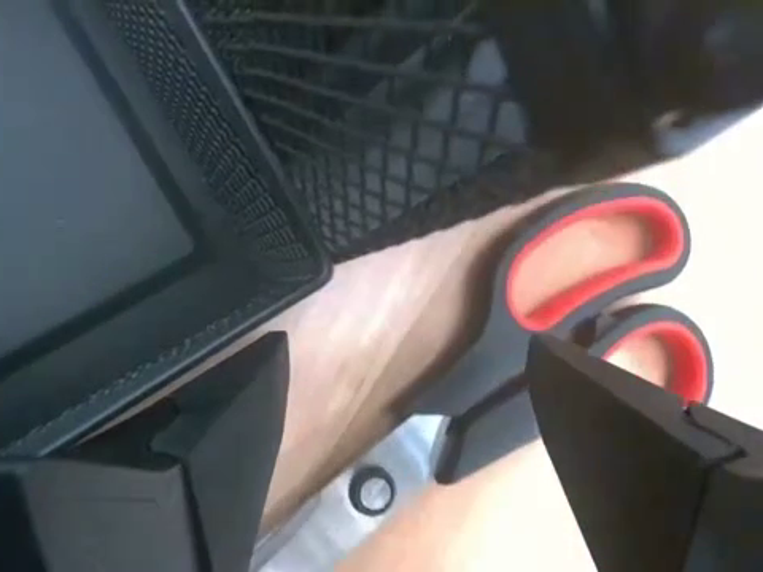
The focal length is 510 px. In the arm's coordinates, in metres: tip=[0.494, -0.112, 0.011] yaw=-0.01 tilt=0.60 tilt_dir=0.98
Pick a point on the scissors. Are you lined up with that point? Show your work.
Scissors: at (471, 415)
Where the gripper would land if it went straight down: (384, 370)
Offset right in the picture: about 0.022 m
Offset up in the picture: about -0.011 m
Picture right, in the arm's axes = (cos(yaw), sin(yaw)) = (cos(-0.01), sin(-0.01)) = (1.000, -0.010)
Picture up, in the arm's axes = (-sin(yaw), cos(yaw)) = (0.010, 1.000)
Move = offset right * picture right + offset up * picture up = 0.022 * (1.000, -0.010) + (-0.011) * (0.010, 1.000) = (0.022, -0.011) m
Goal = tip + move = (0.494, -0.112) + (0.022, -0.011) = (0.516, -0.123) m
Length of the move = sqrt(0.022^2 + (-0.011)^2) = 0.025 m
Lined up (within 0.02 m)? 0.025 >= 0.02, so no
